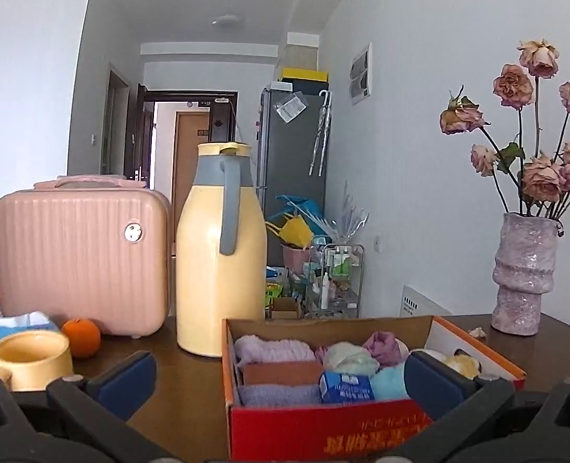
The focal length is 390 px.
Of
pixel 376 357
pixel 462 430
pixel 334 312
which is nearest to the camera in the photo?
pixel 462 430

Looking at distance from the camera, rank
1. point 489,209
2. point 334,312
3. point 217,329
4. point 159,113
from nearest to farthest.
point 217,329, point 489,209, point 334,312, point 159,113

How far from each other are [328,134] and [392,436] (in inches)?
118.28

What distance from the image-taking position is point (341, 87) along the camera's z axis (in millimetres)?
2828

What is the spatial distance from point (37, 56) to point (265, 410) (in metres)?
3.075

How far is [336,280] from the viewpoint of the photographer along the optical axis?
2.232 meters

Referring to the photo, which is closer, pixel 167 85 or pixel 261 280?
pixel 261 280

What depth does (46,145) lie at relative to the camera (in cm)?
238.7

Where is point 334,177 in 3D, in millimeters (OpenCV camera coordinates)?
(382, -418, 2970)

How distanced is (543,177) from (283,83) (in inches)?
115.04

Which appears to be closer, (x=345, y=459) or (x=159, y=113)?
(x=345, y=459)

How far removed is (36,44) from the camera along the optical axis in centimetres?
226.5

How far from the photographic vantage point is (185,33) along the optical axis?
3910 millimetres

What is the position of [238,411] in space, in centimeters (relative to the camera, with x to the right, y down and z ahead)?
(-3.8, 14.8, 29.8)

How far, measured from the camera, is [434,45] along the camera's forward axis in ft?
4.745

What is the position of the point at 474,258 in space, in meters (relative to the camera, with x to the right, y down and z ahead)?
(0.637, 0.084, 1.201)

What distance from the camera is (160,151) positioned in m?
4.927

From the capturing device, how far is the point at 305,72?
322.9cm

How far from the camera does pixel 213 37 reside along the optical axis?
4.047 metres

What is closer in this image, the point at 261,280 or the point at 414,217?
the point at 261,280

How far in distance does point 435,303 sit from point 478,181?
0.507 metres

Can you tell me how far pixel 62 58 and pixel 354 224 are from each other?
2409mm

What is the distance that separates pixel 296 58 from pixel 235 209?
362.4 centimetres
